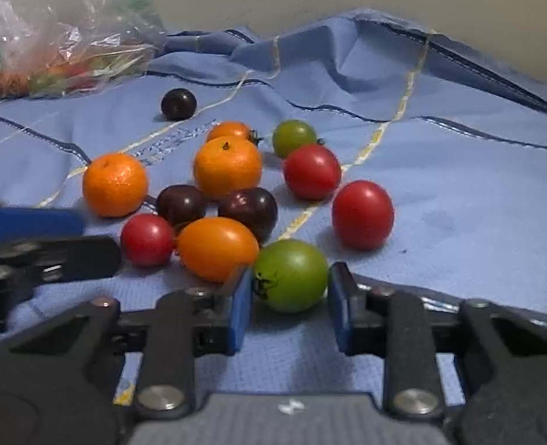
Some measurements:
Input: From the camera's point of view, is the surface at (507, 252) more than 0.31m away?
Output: No
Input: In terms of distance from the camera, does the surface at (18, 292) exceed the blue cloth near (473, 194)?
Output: No
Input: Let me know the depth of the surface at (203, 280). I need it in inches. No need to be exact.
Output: Estimated at 8in.
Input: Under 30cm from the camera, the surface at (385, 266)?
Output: Yes
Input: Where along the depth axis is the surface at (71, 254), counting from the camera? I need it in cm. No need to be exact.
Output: Its depth is about 14cm.
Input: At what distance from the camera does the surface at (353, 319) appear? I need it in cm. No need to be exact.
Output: Somewhere near 10cm.
